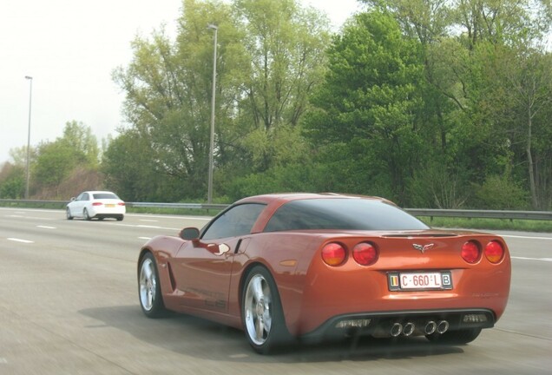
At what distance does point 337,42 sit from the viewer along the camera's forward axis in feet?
173

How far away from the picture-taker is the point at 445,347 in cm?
722

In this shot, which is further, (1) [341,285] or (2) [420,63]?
(2) [420,63]

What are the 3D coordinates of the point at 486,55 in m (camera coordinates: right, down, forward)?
(10.78, -6.78, 45.88)

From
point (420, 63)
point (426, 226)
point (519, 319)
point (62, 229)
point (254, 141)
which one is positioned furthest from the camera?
point (254, 141)

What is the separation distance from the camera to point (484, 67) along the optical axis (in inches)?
1713

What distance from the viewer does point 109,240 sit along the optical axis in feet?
74.3

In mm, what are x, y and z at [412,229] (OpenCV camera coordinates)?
(1083, 334, 7094)

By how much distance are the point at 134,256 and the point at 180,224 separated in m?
14.4

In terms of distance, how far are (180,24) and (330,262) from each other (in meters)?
64.0

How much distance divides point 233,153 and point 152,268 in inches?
2339

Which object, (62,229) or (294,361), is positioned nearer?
(294,361)

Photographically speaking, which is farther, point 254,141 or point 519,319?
point 254,141

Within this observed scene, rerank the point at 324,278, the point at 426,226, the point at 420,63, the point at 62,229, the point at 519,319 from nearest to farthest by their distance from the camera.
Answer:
the point at 324,278, the point at 426,226, the point at 519,319, the point at 62,229, the point at 420,63

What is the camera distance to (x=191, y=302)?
314 inches

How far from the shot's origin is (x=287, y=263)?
650 centimetres

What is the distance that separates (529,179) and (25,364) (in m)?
41.9

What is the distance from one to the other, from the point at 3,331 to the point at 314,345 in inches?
117

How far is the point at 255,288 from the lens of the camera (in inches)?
271

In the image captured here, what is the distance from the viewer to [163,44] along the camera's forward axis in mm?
69688

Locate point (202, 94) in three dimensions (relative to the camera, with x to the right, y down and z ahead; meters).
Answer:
(-5.47, -6.96, 66.81)

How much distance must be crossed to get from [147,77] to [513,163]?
106 ft

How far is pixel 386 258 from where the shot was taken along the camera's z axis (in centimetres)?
639
